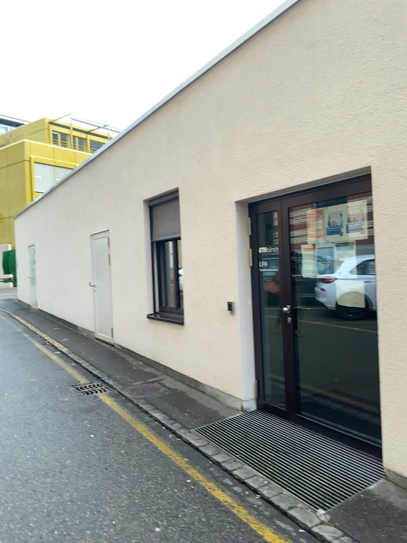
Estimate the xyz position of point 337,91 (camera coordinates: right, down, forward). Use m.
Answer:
(1.00, -1.30, 3.37)

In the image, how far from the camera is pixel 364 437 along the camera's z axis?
3.52 m

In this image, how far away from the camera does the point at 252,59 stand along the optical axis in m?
4.20

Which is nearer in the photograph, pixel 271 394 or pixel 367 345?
pixel 367 345

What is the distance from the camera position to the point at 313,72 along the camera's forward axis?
3574 millimetres

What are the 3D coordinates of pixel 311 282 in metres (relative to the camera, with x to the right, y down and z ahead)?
(0.96, 0.15, 3.97)

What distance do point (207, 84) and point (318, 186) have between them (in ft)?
6.34

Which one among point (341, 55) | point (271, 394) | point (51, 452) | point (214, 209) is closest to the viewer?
point (341, 55)

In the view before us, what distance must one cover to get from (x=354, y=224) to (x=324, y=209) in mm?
360

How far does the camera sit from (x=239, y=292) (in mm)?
4688

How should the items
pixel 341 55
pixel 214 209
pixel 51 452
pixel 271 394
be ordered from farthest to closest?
pixel 214 209
pixel 271 394
pixel 51 452
pixel 341 55

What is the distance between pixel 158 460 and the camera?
3.64 metres

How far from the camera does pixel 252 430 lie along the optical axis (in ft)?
13.4

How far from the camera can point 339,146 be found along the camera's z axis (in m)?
3.36

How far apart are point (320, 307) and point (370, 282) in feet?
2.42

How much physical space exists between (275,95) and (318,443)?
297cm

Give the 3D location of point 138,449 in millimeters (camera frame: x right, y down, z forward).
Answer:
(-550, 1563, 3836)

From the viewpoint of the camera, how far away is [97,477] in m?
3.34

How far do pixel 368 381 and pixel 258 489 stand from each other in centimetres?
111

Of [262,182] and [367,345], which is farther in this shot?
[262,182]

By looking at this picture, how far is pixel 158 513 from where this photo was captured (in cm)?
290

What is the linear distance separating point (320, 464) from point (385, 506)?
0.60 metres

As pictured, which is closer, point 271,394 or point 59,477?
point 59,477
